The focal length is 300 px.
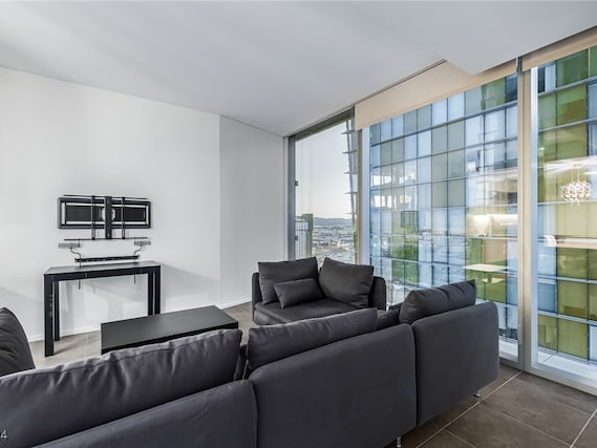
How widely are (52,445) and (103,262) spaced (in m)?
2.97

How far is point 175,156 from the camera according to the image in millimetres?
3798

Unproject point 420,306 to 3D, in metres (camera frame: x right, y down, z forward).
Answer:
(0.68, 0.47, 1.73)

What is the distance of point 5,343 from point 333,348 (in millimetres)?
1281

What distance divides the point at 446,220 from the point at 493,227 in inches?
17.9

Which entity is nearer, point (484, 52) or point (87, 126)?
point (484, 52)

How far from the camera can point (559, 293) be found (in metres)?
2.48

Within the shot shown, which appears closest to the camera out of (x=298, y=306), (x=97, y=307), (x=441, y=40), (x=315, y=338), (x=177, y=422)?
(x=177, y=422)

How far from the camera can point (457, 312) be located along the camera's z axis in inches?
71.8

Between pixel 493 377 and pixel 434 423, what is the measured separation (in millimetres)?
554

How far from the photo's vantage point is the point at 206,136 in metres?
4.03

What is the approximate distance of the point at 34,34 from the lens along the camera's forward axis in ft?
7.62

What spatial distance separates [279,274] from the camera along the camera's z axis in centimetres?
303

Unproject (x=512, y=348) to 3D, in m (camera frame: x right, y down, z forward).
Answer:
(1.81, 1.06, 2.66)

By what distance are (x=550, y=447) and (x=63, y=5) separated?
405 cm

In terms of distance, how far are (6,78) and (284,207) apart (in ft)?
11.9

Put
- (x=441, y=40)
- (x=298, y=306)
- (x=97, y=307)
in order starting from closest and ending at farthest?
(x=441, y=40)
(x=298, y=306)
(x=97, y=307)

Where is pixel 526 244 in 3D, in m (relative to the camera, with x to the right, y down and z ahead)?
(1.79, 0.17, 2.47)

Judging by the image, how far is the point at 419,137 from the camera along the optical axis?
3423mm

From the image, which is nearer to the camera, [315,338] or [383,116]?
[315,338]

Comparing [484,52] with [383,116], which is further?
[383,116]

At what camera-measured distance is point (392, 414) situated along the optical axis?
4.88ft

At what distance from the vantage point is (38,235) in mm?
2986
